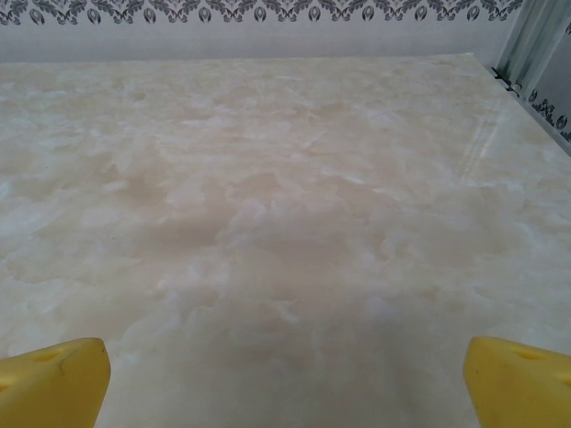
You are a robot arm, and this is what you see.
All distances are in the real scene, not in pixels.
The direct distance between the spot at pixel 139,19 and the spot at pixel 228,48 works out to 9.9 centimeters.
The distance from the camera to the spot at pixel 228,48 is 42.1 centimeters.
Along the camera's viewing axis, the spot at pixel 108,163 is 28.1 centimeters out.
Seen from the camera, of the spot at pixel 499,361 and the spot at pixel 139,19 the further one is the spot at pixel 139,19.
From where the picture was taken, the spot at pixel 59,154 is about 28.8 centimeters away.
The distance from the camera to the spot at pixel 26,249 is 22.2 centimeters.
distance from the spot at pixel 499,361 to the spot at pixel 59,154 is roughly 32.0 centimeters
